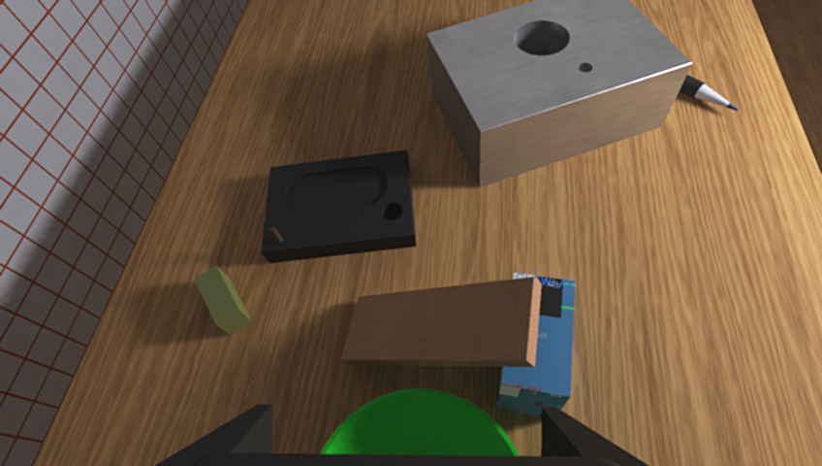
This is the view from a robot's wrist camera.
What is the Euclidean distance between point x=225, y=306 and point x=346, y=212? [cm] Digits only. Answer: 13.1
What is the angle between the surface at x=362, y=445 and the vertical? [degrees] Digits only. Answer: 46
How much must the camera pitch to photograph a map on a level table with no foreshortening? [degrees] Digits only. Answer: 32
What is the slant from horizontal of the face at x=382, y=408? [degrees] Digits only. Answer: 66
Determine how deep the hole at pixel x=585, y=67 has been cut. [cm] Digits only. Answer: 0.5
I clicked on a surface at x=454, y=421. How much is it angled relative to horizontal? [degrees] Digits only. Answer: 47
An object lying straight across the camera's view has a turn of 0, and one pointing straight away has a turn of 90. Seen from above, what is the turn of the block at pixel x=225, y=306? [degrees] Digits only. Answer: 56
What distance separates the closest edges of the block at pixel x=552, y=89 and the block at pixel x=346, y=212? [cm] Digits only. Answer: 5.4
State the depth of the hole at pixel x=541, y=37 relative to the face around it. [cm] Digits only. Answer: 3.5
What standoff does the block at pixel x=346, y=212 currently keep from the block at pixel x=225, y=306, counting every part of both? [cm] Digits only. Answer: 3.7
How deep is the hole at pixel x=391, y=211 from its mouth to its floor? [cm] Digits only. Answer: 1.0
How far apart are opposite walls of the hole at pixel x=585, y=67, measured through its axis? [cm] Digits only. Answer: 1.3
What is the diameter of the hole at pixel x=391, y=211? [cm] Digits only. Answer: 2.0
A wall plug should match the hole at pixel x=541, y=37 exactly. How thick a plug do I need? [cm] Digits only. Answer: 5.1
